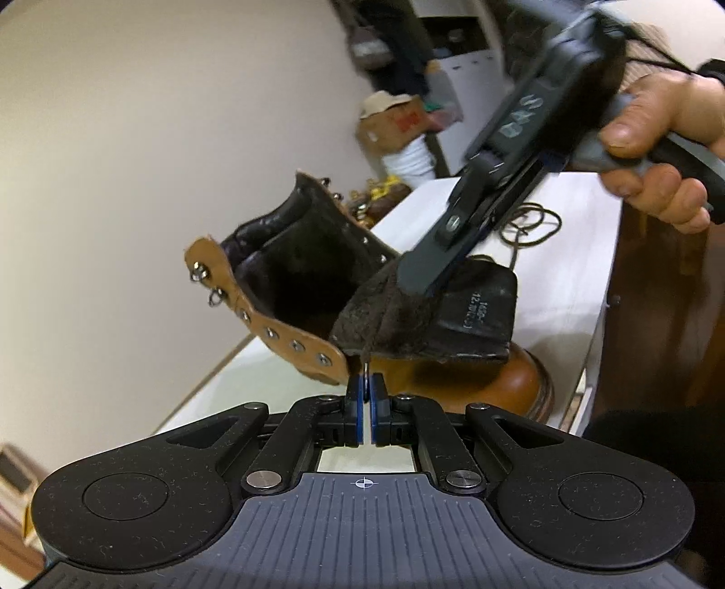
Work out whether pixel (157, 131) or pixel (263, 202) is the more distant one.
Pixel (263, 202)
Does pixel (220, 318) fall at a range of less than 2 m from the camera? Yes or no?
Yes
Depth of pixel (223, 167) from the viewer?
1.37 m
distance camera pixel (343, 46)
1.71 m
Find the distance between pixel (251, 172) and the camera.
1.47 m
